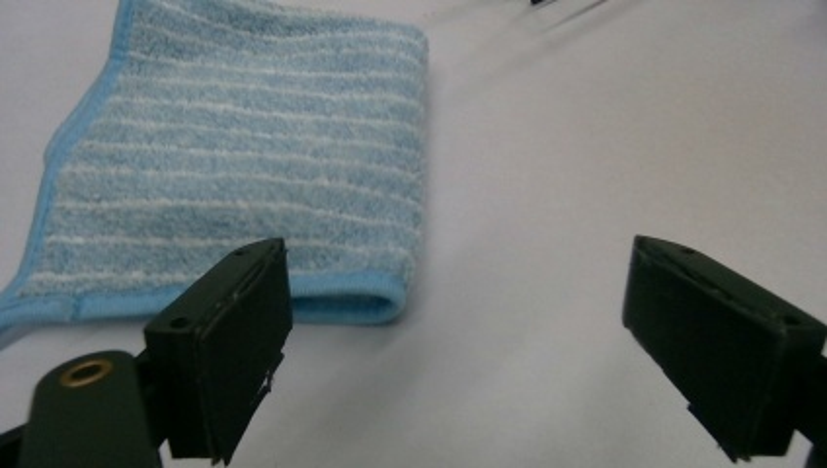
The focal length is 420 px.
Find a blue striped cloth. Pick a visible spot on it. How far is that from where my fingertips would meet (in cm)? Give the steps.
Where the fingertips would meet: at (450, 262), depth ≈ 11.4 cm
Blue striped cloth: at (242, 166), depth ≈ 16.6 cm
Forward = object depth - fingertip depth = 16.6 - 11.4 = 5.2 cm
Right of the fingertips ≈ -7.7 cm
Down from the fingertips ≈ -3.4 cm
Straight-line distance = sqrt(forward^2 + right^2 + down^2) = sqrt(5.2^2 + (-7.7)^2 + (-3.4)^2) = 9.9 cm
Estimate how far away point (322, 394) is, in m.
0.145
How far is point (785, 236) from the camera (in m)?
0.190
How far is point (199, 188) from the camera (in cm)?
15.8
